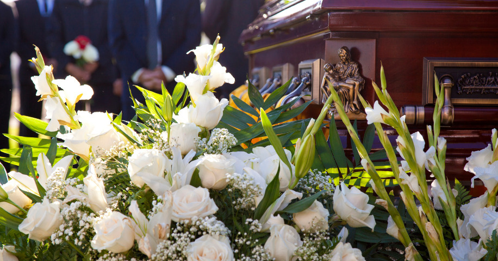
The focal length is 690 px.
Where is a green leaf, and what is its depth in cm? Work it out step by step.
Pixel: (274, 139)
Edge pixels: (261, 109), (291, 173)
Size in the image = √((291 − 261)² + (173 − 109)²) = 71 px
True size ≈ 9.5 cm
Distance from the camera = focal length × true size / size in the image = 690 × 9.5 / 71 = 92.3 cm
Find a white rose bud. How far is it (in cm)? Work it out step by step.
Pixel: (353, 207)
Edge pixels: (336, 187), (373, 230)
Size in the image = √((373 − 336)² + (230 − 187)²) = 57 px
True size ≈ 7.5 cm
Distance from the camera = focal length × true size / size in the image = 690 × 7.5 / 57 = 90.8 cm
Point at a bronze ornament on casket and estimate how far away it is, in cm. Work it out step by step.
Pixel: (344, 85)
Edge pixels: (338, 49), (349, 118)
Size in the image = √((349 − 338)² + (118 − 49)²) = 70 px
True size ≈ 14.3 cm
Distance from the camera = focal length × true size / size in the image = 690 × 14.3 / 70 = 141.0 cm
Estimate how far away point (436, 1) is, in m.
1.386
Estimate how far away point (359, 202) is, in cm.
92.2
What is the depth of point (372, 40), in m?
1.415
